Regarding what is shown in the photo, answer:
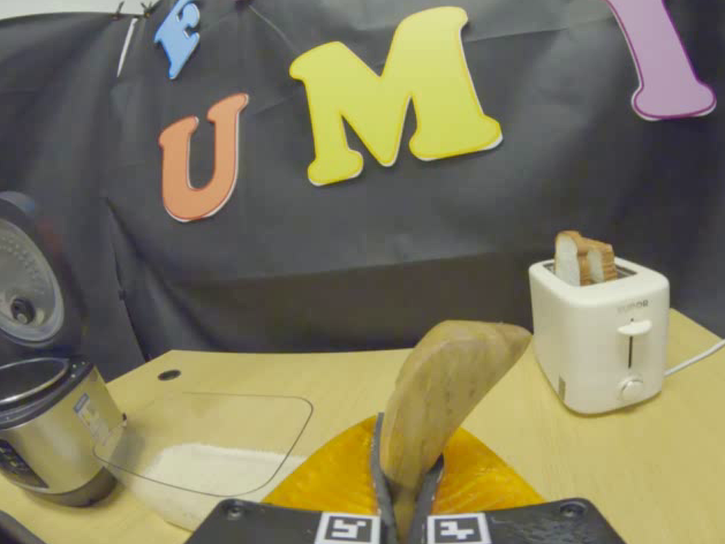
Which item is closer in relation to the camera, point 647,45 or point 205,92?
point 647,45

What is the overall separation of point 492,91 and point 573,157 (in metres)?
0.166

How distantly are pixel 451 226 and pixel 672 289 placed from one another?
15.74 inches

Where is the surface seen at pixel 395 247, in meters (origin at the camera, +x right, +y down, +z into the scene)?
(0.055, -0.047, 0.620)

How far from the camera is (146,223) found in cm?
87.6

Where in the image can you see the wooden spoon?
[440,394]

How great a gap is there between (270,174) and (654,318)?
0.688 m

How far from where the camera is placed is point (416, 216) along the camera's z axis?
0.595 m

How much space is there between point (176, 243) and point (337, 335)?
0.472 meters

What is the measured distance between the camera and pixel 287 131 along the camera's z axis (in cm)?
68.3

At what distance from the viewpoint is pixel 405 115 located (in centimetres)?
56.6

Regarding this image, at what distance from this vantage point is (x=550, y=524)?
57 millimetres

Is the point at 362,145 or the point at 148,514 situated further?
the point at 362,145

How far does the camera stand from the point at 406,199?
59.6 cm

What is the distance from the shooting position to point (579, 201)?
479mm

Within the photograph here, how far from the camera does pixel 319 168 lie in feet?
2.156

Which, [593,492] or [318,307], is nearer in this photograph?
[593,492]

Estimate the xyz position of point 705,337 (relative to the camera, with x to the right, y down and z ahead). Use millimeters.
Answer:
(510, 111, 381)
